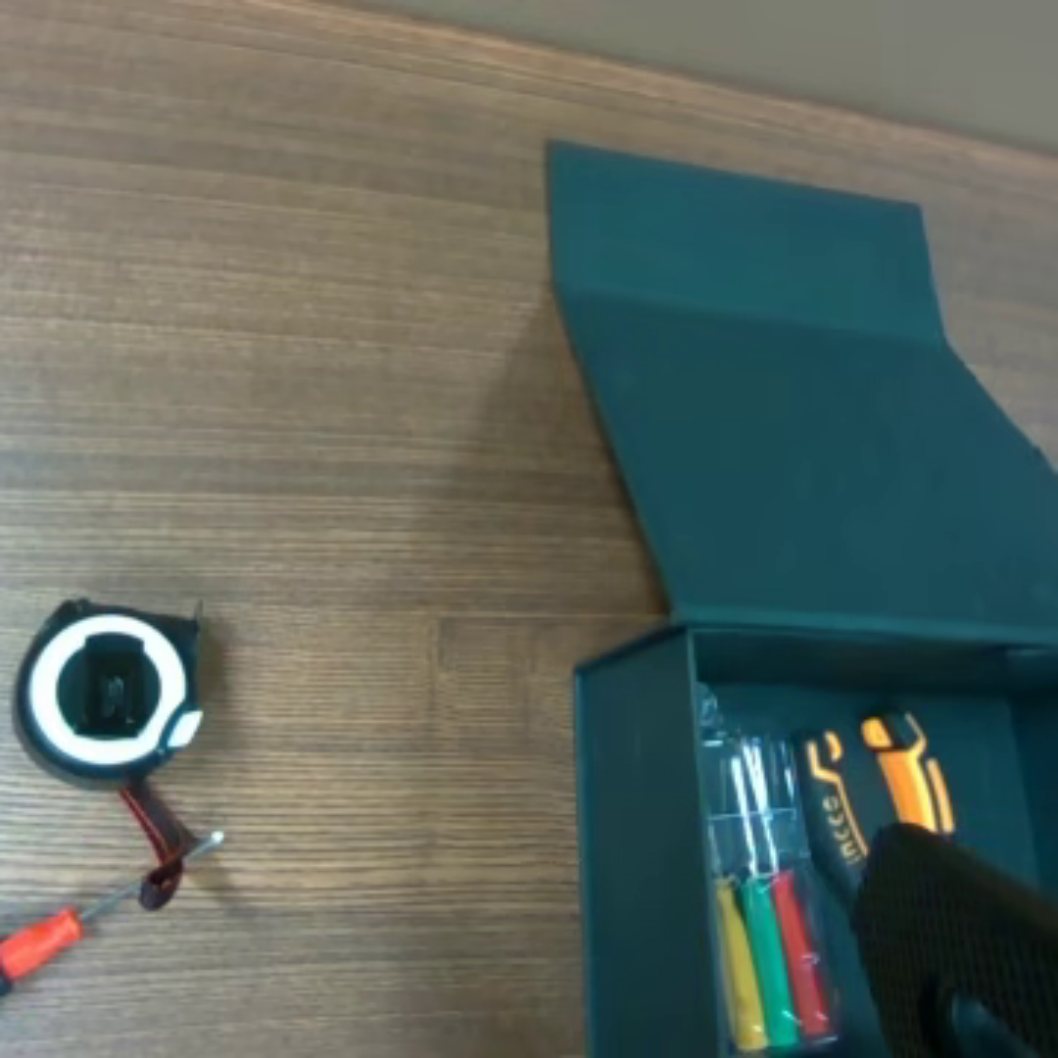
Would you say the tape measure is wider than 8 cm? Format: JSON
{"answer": false}
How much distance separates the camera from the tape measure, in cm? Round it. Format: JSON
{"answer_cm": 28}
